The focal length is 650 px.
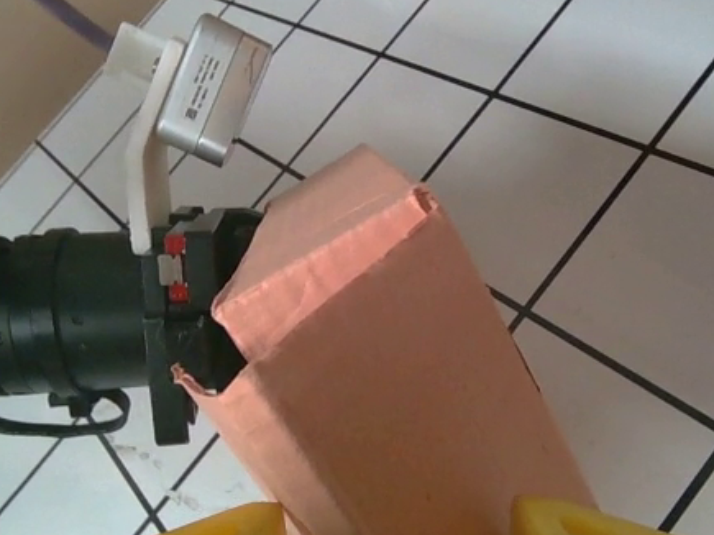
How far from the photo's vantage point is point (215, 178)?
1.512ft

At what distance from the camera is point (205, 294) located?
7.65 inches

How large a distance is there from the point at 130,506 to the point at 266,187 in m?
0.208

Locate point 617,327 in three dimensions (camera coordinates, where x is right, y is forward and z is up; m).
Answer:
(0.113, 0.275, -0.026)

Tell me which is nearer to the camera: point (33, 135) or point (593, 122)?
point (593, 122)

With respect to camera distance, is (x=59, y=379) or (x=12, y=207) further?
(x=12, y=207)

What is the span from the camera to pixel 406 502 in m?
0.086

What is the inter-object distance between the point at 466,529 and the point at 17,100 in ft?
2.226

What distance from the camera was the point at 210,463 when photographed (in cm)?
34.3

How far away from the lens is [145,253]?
205 mm

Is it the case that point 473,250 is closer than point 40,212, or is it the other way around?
point 473,250

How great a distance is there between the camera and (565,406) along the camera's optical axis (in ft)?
0.883

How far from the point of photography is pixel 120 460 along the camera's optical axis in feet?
1.228

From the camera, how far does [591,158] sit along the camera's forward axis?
32.2cm

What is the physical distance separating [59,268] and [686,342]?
0.782 feet

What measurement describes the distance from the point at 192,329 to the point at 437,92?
0.257 m

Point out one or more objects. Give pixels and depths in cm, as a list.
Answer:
- paper box (383, 370): 8.8 cm

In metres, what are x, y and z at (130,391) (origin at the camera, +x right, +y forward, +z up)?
(-0.138, 0.398, -0.076)
